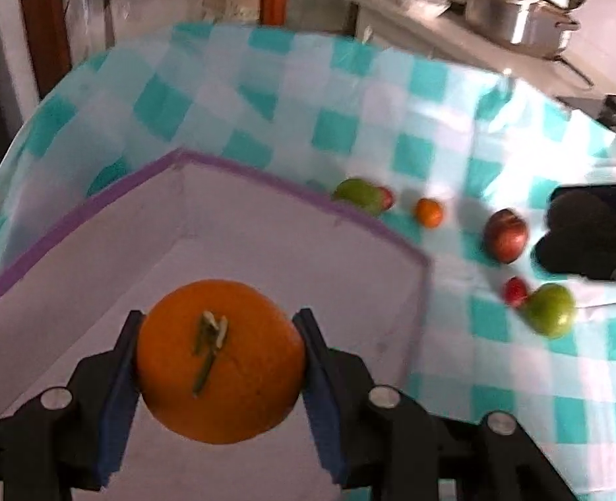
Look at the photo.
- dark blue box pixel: dark blue box not found
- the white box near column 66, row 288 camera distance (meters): 0.288
